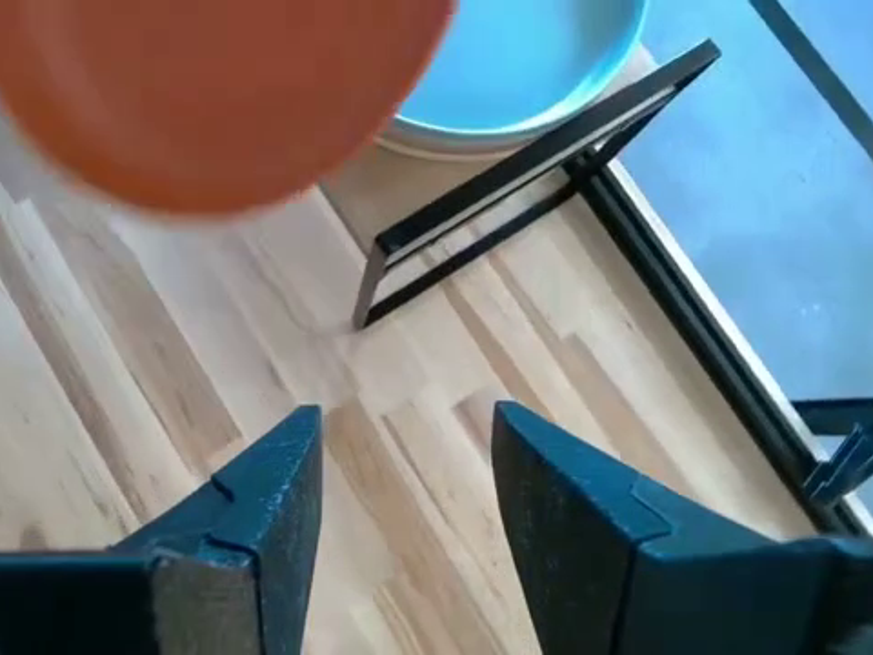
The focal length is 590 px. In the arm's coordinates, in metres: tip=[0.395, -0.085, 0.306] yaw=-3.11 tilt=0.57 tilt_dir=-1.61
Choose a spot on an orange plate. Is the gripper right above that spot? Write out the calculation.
Orange plate: pixel (208, 91)
Spot straight below the gripper: (348, 448)
Gap right in the picture ≈ -0.058 m
Gap up in the picture ≈ 0.116 m
Picture right, in the arm's axes = (cos(yaw), sin(yaw)) = (cos(-3.11), sin(-3.11)) = (-1.000, -0.032)
Picture up, in the arm's axes = (-sin(yaw), cos(yaw)) = (0.032, -1.000)
Move = gap right × picture right + gap up × picture up = -0.058 × (-1.000, -0.032) + 0.116 × (0.032, -1.000) = (0.062, -0.114) m
Goal = tip + move = (0.395, -0.085) + (0.062, -0.114) = (0.457, -0.199) m
Length of the move = √(0.062² + (-0.114)²) = 0.130 m
Lined up (within 0.02 m)? 0.130 ≥ 0.02, so no
